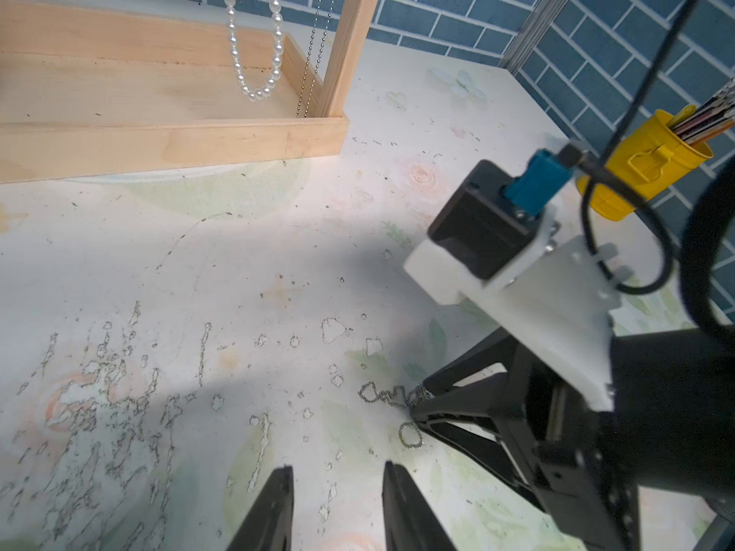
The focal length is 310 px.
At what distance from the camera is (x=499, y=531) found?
0.206 meters

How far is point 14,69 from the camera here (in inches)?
9.26

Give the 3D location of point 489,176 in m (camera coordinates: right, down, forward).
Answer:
(0.046, -0.035, 0.127)

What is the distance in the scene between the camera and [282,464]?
0.566 feet

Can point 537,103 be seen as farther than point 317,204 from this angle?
Yes

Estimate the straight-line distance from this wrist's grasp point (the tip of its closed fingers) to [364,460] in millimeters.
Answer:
116

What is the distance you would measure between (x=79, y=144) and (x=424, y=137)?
373 millimetres

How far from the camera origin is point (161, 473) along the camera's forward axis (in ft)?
0.484

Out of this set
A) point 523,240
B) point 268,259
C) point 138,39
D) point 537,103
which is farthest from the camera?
point 537,103

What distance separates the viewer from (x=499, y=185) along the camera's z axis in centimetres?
12.6

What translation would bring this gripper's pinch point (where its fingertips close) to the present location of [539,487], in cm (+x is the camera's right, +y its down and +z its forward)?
(7.9, 2.5, 3.7)

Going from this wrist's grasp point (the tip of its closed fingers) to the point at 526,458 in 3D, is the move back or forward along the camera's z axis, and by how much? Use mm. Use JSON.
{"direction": "forward", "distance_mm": 41}

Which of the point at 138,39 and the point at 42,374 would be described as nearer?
the point at 42,374

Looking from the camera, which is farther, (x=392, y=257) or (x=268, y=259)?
(x=392, y=257)

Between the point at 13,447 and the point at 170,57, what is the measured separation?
33.7cm

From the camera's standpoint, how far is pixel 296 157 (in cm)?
31.4

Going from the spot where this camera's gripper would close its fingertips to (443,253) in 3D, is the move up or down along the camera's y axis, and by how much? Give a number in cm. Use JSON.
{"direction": "up", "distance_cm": 6.4}

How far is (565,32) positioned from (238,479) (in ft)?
2.851

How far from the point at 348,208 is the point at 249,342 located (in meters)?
0.160

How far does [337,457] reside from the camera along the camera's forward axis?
18.7 cm

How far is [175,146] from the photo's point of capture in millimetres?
238

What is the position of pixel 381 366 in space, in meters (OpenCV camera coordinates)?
(0.010, 0.066, 0.233)

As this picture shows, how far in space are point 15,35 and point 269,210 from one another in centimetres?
24.1

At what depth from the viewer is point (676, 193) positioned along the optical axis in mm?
568

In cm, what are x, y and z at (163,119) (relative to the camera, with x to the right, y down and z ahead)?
(-18.5, -13.2, 27.1)

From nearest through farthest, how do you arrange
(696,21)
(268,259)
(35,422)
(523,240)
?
(523,240)
(35,422)
(268,259)
(696,21)

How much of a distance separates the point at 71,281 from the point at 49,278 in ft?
0.038
